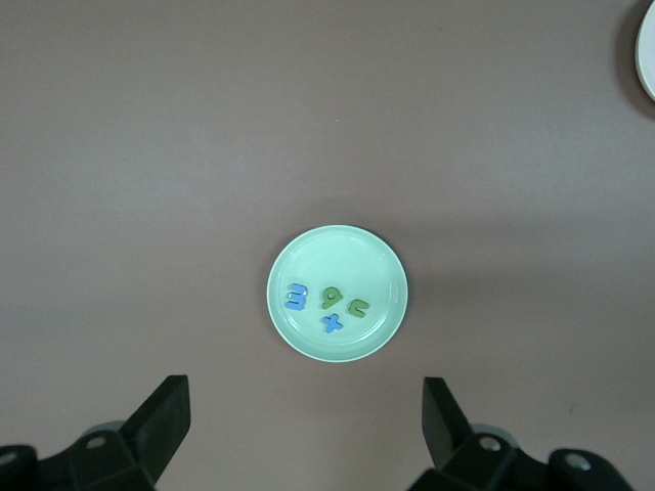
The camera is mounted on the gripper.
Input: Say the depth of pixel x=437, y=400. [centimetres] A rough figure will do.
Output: ~13 cm.
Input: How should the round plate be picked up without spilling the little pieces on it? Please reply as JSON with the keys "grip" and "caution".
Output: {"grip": "Hold the plate by its rim and lift it slowly", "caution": "Keep it level so the small loose pieces don't slide off"}
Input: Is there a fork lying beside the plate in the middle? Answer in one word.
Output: No
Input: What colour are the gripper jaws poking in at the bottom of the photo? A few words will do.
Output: Black or very dark
